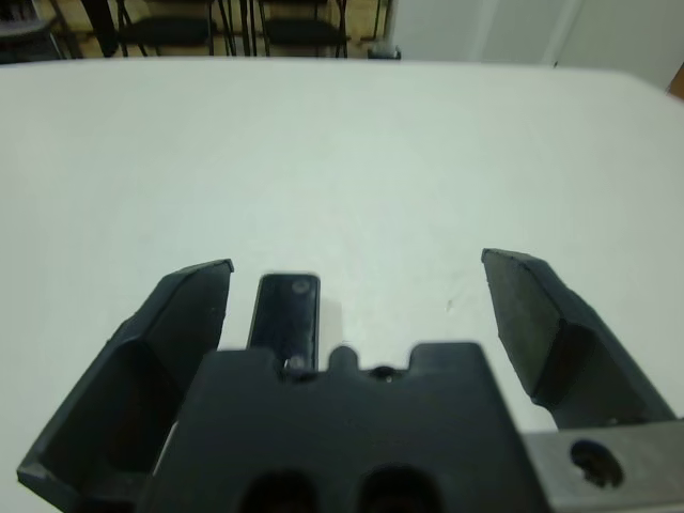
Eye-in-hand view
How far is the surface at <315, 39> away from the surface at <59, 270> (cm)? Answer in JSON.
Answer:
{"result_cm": 240.5}
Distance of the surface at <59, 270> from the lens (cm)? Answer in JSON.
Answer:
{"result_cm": 16.0}
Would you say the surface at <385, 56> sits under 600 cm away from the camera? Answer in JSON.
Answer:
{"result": true}
